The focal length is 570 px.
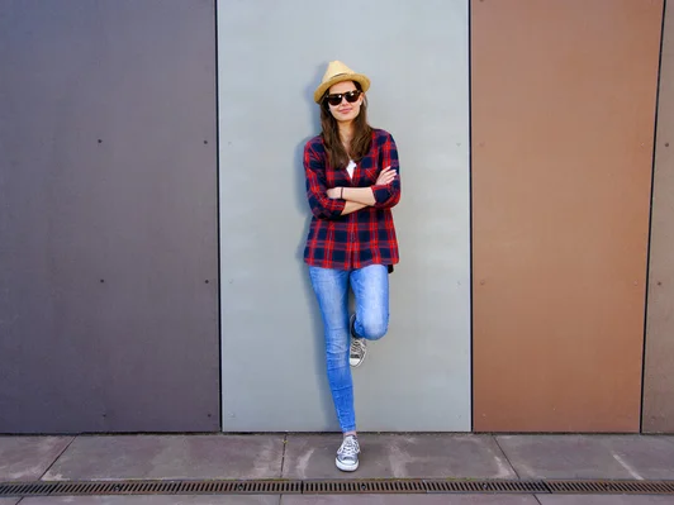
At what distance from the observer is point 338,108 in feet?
10.5

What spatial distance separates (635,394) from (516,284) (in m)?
1.04

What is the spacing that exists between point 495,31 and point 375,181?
1.25 meters

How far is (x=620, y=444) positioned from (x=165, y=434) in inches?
111

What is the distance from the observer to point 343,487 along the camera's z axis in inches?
120

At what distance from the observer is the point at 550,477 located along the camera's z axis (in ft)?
10.4

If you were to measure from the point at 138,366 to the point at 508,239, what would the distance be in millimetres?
2464

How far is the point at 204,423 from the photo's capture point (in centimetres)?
364

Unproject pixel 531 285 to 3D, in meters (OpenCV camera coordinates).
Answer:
(1.22, 0.21, 3.64)

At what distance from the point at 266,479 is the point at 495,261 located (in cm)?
188

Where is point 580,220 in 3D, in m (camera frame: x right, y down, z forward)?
(1.53, -0.20, 3.62)

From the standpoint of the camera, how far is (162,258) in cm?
359

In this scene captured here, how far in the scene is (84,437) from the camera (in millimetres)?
3606

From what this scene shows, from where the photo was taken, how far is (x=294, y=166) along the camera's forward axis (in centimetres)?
357

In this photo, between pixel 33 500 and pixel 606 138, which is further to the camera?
pixel 606 138

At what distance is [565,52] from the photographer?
140 inches

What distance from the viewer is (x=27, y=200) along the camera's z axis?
140 inches

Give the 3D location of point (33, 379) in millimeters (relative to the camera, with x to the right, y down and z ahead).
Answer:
(-1916, 800, 3604)

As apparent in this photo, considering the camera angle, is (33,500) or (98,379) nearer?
(33,500)

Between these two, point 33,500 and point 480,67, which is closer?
point 33,500

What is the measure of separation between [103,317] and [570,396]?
9.84 feet
